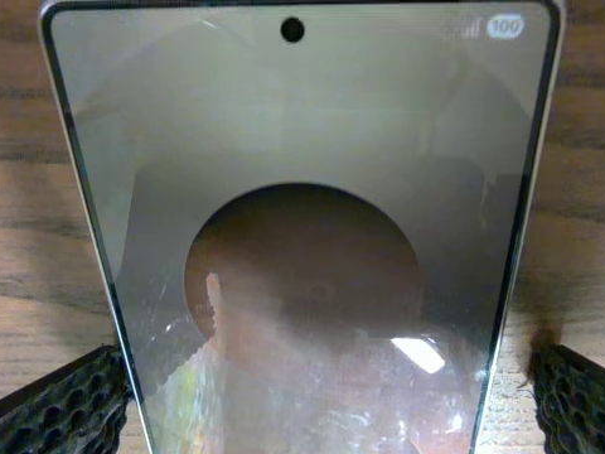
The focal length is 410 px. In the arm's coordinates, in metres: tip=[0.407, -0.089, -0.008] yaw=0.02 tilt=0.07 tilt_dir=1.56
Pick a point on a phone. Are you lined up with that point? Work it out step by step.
Phone: pixel (299, 189)
Going straight down, the gripper lands at: (318, 372)
Gap right in the image ≈ -0.003 m
Gap up in the image ≈ 0.045 m
Image right, in the arm's axes = (cos(yaw), sin(yaw)) = (cos(0.02), sin(0.02)) = (1.000, 0.020)
Image up, in the arm's axes = (-sin(yaw), cos(yaw)) = (-0.020, 1.000)
Move = gap right · image right + gap up · image up = -0.003 · (1.000, 0.020) + 0.045 · (-0.020, 1.000) = (-0.004, 0.045) m
Goal = tip + move = (0.407, -0.089) + (-0.004, 0.045) = (0.403, -0.044) m
Length of the move = √((-0.004)² + 0.045²) = 0.045 m
Lined up (within 0.02 m)? 0.045 ≥ 0.02, so no
